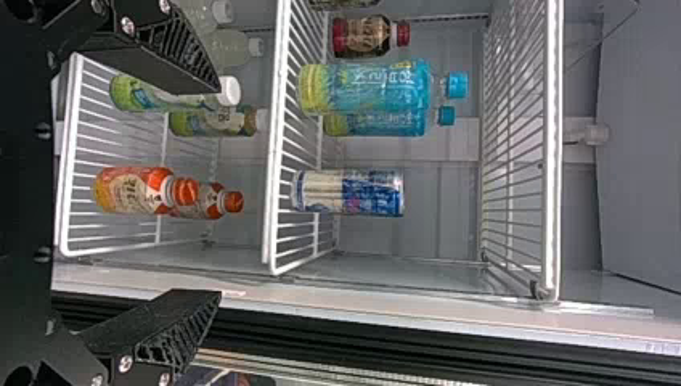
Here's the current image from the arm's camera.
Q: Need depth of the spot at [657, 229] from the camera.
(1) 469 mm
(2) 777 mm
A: (1)
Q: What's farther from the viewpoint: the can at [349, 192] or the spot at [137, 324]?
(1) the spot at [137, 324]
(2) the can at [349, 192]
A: (2)
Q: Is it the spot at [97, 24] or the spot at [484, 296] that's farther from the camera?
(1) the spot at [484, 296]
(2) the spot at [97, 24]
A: (1)
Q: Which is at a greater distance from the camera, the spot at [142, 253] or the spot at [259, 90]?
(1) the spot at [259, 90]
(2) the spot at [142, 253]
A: (1)
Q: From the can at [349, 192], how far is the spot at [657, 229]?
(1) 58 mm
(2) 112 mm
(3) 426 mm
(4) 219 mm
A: (3)
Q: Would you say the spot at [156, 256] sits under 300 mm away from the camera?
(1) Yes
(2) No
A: (2)
